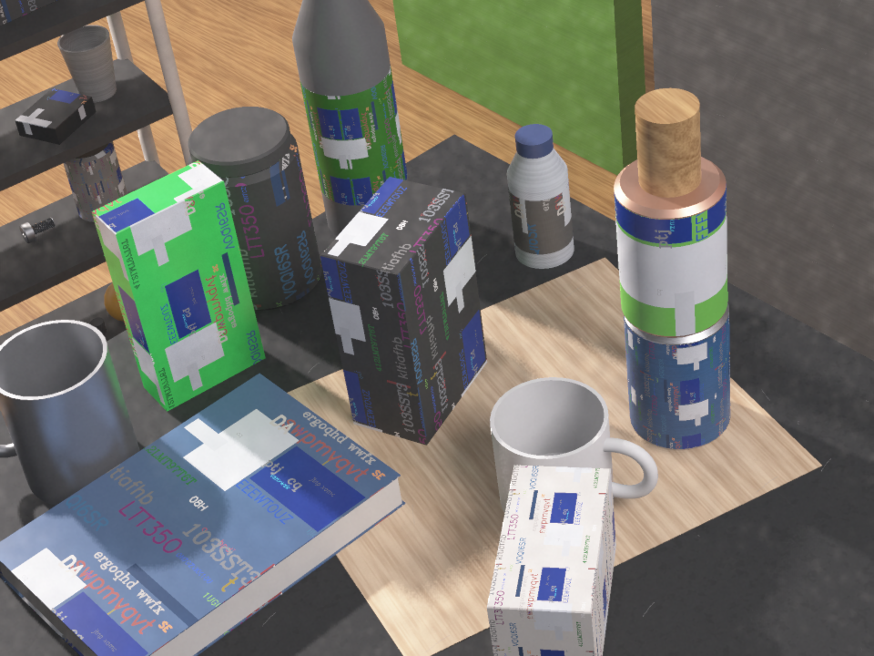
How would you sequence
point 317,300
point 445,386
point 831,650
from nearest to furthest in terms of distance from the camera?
point 831,650, point 445,386, point 317,300

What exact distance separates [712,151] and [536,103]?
4.152 ft

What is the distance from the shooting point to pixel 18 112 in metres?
2.603

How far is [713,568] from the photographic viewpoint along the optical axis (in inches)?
47.20

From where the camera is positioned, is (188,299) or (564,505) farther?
(188,299)

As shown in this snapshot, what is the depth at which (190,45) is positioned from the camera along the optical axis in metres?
3.482

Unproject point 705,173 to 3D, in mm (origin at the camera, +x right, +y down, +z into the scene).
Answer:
(178, -102, 1172)

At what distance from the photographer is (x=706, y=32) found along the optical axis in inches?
67.88

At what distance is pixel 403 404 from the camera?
1.305 m

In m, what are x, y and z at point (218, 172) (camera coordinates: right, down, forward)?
(-0.170, -0.121, 1.380)

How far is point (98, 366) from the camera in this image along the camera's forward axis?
1268mm

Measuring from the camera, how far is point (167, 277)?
132.1cm

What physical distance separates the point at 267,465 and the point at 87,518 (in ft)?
0.437

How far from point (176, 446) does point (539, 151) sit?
0.370 m

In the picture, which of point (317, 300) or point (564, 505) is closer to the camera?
point (564, 505)

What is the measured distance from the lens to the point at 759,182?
1777 millimetres

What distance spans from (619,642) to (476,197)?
0.518 metres
